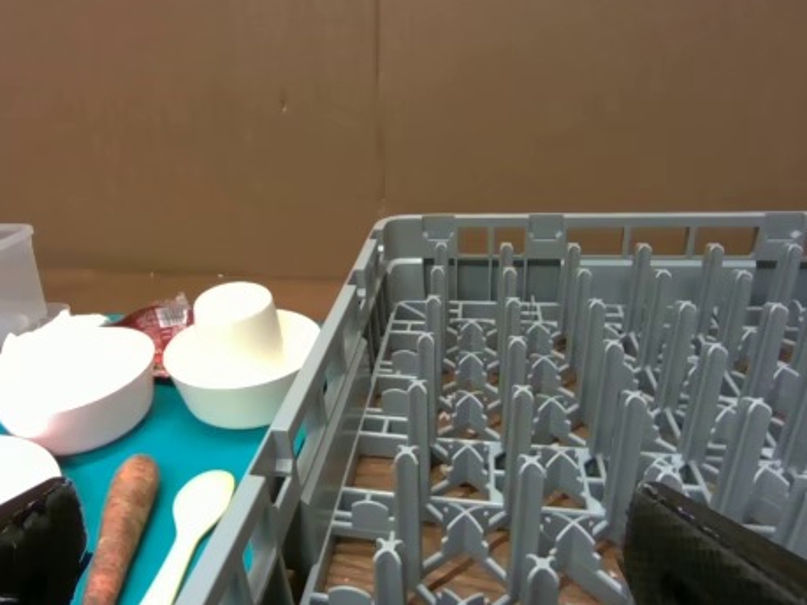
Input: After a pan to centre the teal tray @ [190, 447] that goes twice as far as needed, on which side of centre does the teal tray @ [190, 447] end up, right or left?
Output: right
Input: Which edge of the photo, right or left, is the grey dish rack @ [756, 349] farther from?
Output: left
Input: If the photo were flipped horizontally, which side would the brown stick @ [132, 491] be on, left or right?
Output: right
